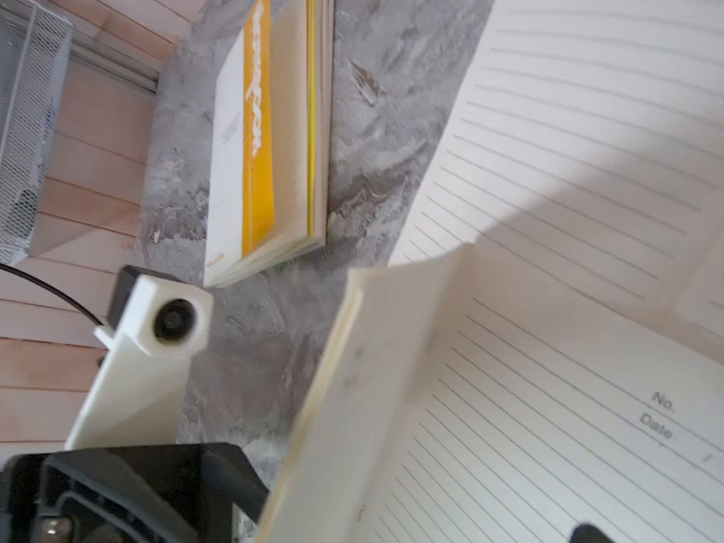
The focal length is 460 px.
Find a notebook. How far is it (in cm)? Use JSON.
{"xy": [268, 204], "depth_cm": 32.0}
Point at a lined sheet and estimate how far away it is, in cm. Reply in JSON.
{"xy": [671, 22], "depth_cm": 17.9}
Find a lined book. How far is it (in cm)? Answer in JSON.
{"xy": [685, 334], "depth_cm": 16.0}
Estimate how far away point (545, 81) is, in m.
0.216
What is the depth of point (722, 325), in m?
0.153
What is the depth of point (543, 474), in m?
0.189
